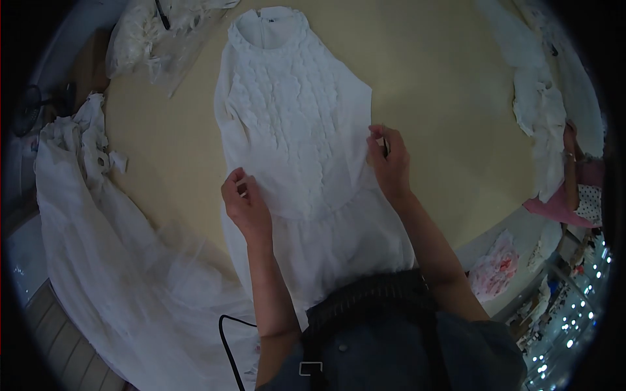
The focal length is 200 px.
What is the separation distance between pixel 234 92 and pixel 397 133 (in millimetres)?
323

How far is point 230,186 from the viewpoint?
332 mm

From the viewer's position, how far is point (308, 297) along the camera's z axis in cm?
47.4

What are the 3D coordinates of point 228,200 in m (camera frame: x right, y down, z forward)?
(-0.144, -0.005, 0.330)

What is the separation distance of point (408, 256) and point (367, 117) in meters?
0.357

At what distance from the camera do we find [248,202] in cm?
32.9

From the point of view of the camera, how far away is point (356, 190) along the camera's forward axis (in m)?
0.415

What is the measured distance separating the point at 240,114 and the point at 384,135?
0.273 meters

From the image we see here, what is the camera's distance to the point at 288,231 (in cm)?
43.2

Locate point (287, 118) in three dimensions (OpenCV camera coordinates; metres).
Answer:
(-0.047, -0.171, 0.377)

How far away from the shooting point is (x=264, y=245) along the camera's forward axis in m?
0.330

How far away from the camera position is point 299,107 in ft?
1.210

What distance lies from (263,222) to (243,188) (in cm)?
9.4

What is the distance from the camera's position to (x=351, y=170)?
402 mm

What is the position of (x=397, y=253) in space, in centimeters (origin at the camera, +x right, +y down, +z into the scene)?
(21.4, 12.4, 45.0)

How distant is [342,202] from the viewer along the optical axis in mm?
421

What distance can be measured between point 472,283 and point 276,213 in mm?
2043
